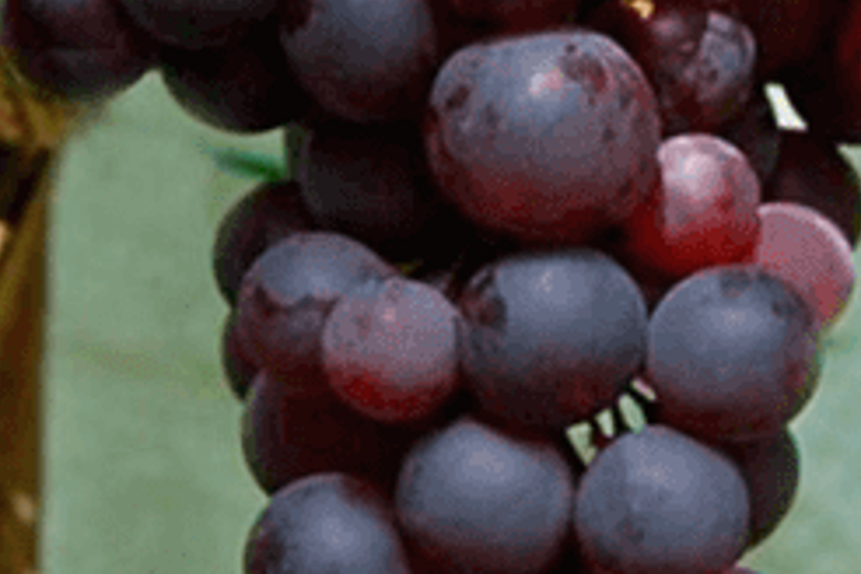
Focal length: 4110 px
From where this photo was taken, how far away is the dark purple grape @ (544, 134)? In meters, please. 0.376 m
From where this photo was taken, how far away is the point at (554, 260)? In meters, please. 0.382 m
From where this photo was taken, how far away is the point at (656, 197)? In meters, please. 0.389 m
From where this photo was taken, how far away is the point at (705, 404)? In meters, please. 0.378 m
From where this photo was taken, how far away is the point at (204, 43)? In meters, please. 0.400 m
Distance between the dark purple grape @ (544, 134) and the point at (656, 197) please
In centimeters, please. 1.8 cm
